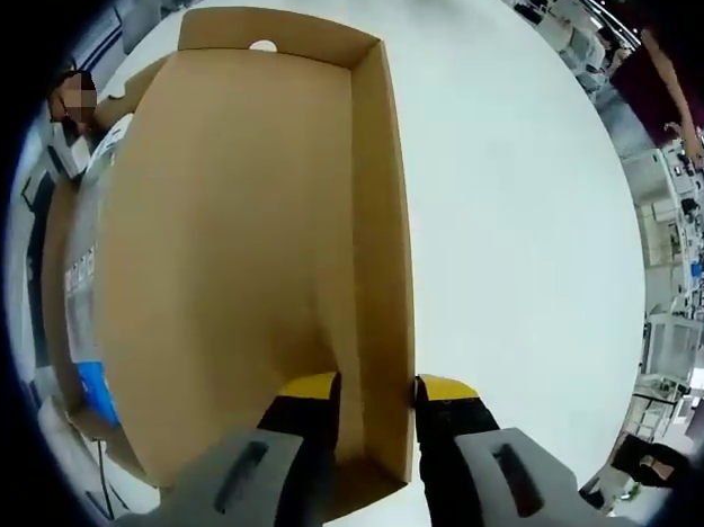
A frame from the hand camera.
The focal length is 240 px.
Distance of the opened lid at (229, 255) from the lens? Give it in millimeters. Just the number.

96

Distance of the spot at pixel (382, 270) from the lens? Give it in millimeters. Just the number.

103

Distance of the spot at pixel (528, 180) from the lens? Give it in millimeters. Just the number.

175

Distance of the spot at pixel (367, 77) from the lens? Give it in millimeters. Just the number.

113

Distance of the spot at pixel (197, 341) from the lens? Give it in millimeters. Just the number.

88

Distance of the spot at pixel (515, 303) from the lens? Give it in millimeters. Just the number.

158

